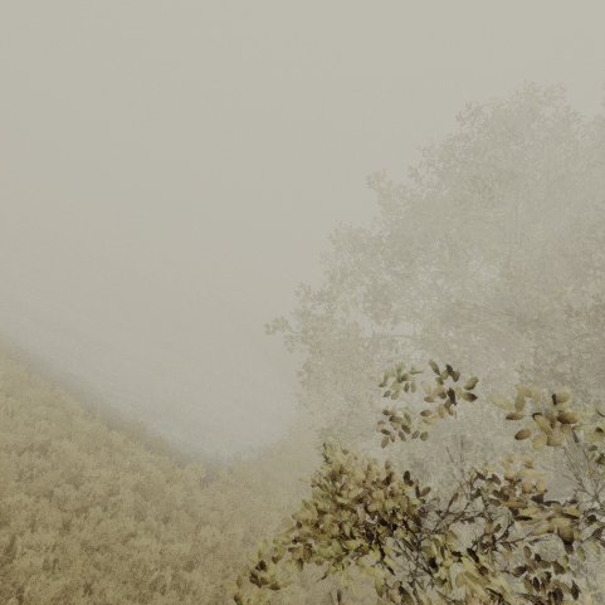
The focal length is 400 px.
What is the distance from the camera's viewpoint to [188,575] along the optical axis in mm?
7201

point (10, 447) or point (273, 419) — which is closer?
point (10, 447)

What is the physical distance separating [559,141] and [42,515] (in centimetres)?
1706

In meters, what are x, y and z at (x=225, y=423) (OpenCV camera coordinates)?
(-3.45, 5.32, 17.45)

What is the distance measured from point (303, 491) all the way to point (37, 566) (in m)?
9.23

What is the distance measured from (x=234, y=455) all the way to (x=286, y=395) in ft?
45.2

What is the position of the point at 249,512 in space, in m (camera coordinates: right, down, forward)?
(-1.44, 5.55, 10.54)

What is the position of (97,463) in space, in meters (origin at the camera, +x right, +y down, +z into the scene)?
(-4.72, 3.70, 8.87)

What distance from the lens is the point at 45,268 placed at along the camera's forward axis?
2975 centimetres

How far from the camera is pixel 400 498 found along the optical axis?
114 inches

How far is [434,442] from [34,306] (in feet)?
63.4

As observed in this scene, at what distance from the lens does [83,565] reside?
267 inches

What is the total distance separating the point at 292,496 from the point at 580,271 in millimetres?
10180

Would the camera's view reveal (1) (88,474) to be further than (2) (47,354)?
No

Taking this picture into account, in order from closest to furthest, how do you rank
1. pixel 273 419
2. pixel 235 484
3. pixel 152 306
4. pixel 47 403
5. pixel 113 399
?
1. pixel 47 403
2. pixel 235 484
3. pixel 113 399
4. pixel 273 419
5. pixel 152 306

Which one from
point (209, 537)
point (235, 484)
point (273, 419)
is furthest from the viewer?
point (273, 419)

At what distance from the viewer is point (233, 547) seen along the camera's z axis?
866 cm

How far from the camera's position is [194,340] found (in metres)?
32.5

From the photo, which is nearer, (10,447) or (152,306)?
(10,447)

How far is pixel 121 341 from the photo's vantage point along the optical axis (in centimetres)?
2157

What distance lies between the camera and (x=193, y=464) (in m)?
11.1

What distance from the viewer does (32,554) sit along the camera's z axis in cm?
624
